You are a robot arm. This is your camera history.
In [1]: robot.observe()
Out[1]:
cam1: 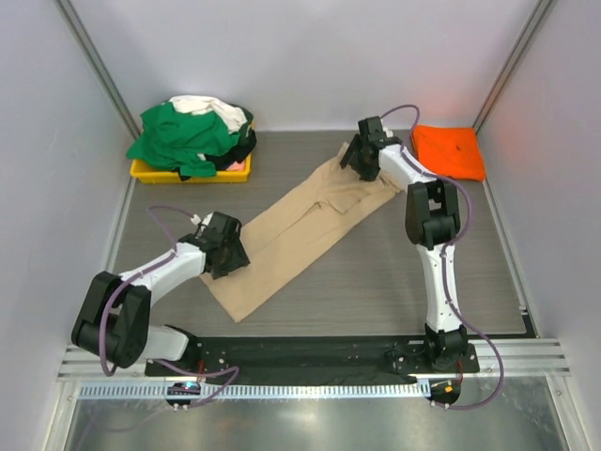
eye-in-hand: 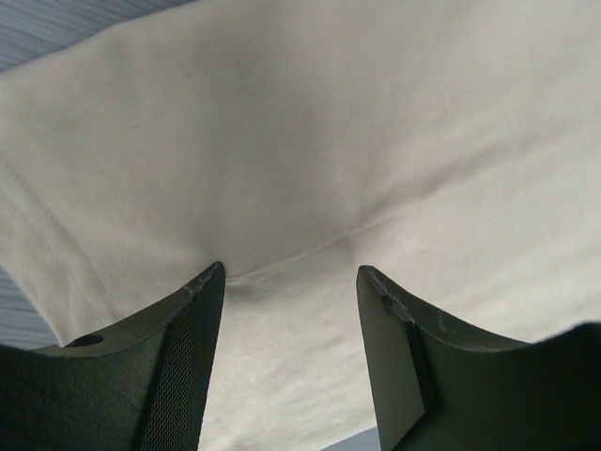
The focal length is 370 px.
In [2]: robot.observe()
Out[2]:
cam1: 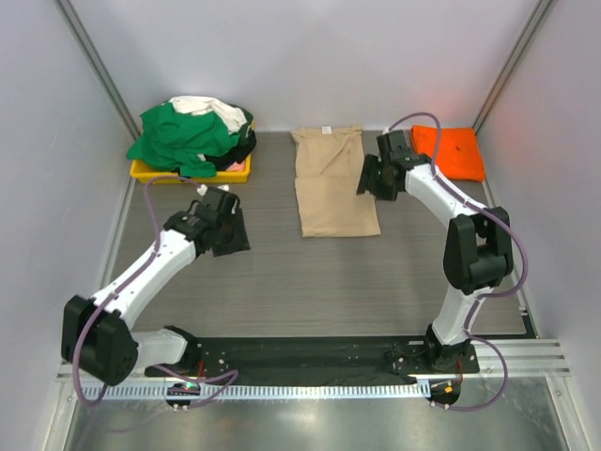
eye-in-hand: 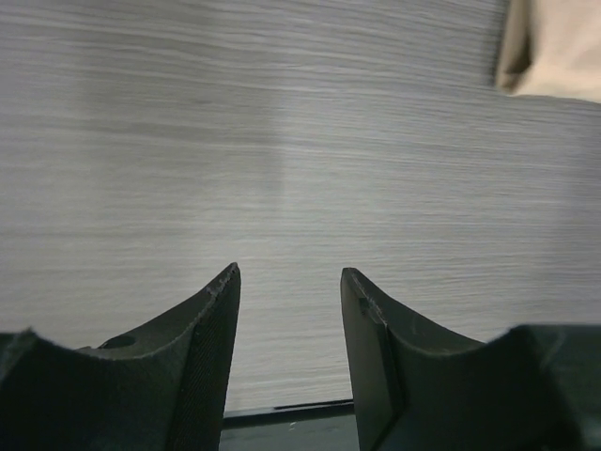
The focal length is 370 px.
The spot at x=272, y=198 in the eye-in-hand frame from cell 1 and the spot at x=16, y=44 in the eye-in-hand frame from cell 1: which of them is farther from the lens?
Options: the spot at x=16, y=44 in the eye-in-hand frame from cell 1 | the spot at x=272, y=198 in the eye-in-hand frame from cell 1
the spot at x=272, y=198 in the eye-in-hand frame from cell 1
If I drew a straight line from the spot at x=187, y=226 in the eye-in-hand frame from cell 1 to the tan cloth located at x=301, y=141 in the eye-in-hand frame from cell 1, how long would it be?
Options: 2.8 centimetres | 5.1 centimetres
5.1 centimetres
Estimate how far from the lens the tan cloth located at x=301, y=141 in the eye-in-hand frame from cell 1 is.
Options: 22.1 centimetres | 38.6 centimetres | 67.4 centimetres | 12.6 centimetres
12.6 centimetres
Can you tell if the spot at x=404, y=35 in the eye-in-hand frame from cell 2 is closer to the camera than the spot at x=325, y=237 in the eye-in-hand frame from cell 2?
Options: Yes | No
Yes
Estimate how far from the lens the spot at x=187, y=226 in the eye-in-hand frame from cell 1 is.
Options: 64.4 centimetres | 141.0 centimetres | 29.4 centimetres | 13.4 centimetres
13.4 centimetres
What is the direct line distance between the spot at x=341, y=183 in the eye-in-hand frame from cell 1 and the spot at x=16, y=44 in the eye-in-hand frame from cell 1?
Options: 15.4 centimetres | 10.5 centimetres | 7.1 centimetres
10.5 centimetres
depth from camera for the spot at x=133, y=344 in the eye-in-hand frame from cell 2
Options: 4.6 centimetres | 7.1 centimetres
7.1 centimetres
